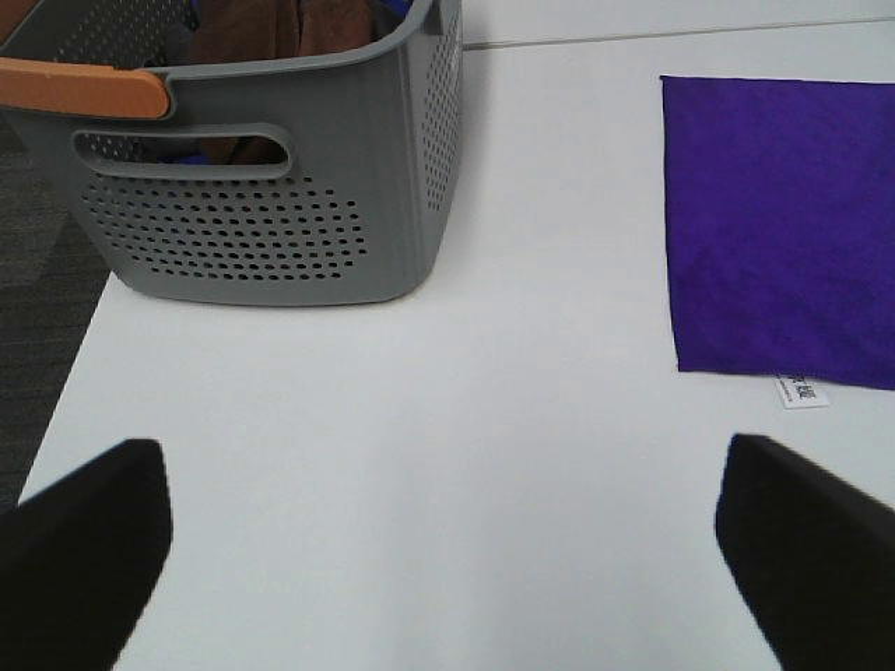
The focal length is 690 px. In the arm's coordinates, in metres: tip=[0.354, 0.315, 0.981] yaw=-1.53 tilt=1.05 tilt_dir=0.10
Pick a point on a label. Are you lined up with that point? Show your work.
Label: pixel (800, 393)
Where the gripper would land, going straight down: below the picture
Error right in the picture ≈ 0.190 m
Error up in the picture ≈ 0.165 m
Picture right, in the arm's axes = (cos(yaw), sin(yaw)) = (cos(-1.53), sin(-1.53)) = (0.041, -0.999)
Picture up, in the arm's axes = (-sin(yaw), cos(yaw)) = (0.999, 0.041)
Move = error right × picture right + error up × picture up = 0.190 × (0.041, -0.999) + 0.165 × (0.999, 0.041) = (0.173, -0.183) m
Target = tip + move = (0.354, 0.315) + (0.173, -0.183) = (0.527, 0.132) m
Length of the move = √(0.173² + (-0.183)²) = 0.252 m
Lined up (within 0.02 m)? 0.252 ≥ 0.02, so no
